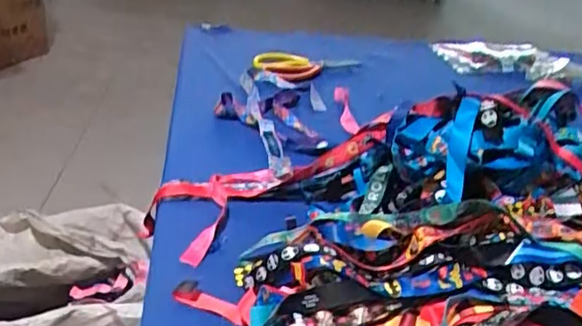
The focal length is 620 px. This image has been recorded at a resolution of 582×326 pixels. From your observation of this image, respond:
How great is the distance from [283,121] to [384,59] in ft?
1.148

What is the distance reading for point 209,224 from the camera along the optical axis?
65.8 cm

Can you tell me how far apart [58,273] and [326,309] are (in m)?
0.920

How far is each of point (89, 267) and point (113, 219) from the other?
0.111m

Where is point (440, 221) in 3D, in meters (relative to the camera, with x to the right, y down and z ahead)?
(0.142, 0.056, 0.589)

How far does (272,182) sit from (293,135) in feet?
0.488

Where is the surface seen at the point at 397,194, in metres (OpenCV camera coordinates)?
(0.119, 0.035, 0.695)

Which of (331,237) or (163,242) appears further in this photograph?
(163,242)

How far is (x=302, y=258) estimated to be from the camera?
0.534 metres

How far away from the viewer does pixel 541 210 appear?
2.008ft

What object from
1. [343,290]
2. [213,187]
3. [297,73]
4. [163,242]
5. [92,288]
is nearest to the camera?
[343,290]

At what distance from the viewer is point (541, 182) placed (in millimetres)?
652

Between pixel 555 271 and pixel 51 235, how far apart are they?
1071 millimetres

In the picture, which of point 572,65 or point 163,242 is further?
point 572,65

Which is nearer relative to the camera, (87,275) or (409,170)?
(409,170)

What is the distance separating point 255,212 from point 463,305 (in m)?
0.274

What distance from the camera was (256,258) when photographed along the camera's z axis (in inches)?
23.73

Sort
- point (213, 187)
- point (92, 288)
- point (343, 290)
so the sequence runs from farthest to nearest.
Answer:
point (92, 288) > point (213, 187) > point (343, 290)

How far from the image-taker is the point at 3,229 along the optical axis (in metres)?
1.424

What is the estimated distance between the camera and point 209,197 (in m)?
0.704

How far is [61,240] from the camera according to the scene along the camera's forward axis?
1.301 metres

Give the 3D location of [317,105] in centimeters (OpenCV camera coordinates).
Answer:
(4.2, -9.1, 98.5)

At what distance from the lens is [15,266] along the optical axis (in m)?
1.252
